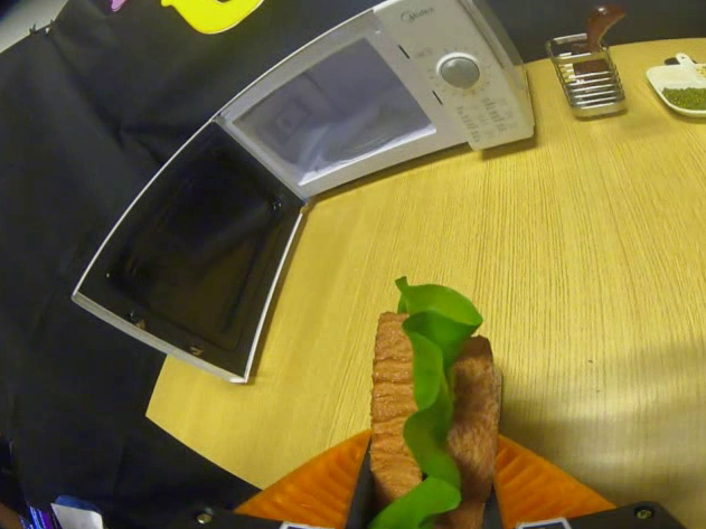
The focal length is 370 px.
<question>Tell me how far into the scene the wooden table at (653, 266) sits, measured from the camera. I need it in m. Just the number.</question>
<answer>0.195</answer>
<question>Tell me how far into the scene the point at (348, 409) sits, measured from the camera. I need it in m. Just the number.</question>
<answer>0.297</answer>
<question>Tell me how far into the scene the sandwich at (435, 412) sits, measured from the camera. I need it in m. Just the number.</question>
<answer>0.100</answer>
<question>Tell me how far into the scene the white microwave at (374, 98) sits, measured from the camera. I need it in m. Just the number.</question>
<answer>0.460</answer>
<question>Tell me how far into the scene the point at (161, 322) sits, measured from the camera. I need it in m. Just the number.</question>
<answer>0.342</answer>
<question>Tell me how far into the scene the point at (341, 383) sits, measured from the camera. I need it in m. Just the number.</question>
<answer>0.322</answer>
